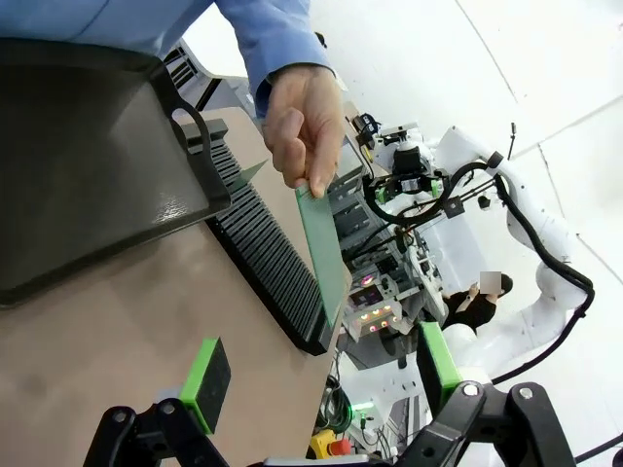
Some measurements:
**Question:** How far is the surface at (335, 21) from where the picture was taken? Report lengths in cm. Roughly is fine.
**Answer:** 345 centimeters

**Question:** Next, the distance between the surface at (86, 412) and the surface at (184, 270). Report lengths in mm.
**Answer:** 255 millimeters

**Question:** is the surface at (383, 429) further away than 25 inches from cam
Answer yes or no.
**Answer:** Yes

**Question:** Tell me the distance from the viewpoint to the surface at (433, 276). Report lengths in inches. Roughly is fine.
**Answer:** 108 inches

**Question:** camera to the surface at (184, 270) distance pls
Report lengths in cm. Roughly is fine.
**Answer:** 49 centimeters

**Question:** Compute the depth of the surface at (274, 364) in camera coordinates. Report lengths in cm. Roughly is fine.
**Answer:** 56 centimeters

